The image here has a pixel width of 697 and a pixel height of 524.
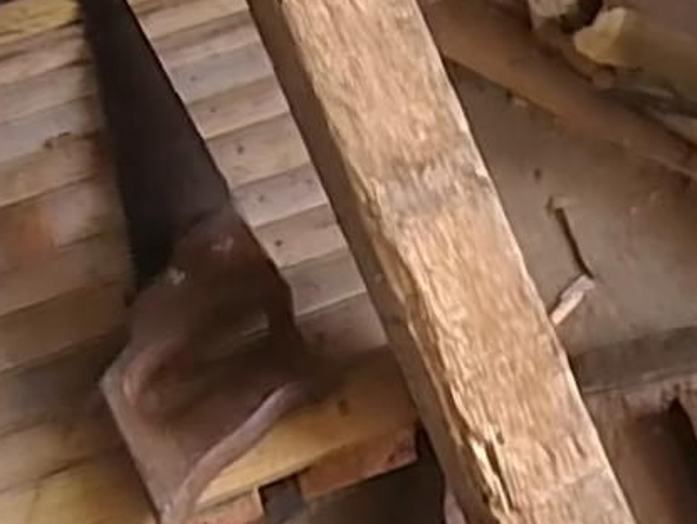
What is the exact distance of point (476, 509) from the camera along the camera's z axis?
44.9 centimetres

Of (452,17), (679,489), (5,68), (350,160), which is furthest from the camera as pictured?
(452,17)

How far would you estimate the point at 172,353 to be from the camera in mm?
473

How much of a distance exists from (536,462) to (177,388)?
0.153m

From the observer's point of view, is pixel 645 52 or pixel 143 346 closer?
pixel 143 346

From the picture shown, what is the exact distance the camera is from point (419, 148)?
43.4 cm

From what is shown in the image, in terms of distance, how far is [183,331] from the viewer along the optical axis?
0.480 m

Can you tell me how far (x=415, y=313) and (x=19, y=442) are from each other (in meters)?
0.186

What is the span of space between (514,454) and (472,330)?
5.3 cm

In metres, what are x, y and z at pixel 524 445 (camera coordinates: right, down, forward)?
(0.071, 0.074, 0.443)

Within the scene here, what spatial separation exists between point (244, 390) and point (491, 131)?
689 mm

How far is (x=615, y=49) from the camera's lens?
1.108 meters

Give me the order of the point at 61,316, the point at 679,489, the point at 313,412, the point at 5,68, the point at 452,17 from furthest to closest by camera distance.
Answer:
the point at 452,17 → the point at 679,489 → the point at 5,68 → the point at 61,316 → the point at 313,412

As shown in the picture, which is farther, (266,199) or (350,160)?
(266,199)

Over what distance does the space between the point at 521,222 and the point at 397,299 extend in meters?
0.615

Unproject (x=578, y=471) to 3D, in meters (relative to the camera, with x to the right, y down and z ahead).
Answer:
(0.094, 0.086, 0.451)

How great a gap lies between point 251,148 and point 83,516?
0.712 feet

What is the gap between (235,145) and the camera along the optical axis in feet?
1.886

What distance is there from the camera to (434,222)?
0.435m

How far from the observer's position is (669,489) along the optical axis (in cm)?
86.5

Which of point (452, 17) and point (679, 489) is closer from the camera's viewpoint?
point (679, 489)

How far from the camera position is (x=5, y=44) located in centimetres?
64.3

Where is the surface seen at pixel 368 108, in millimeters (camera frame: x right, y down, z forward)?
(8, -62, 428)
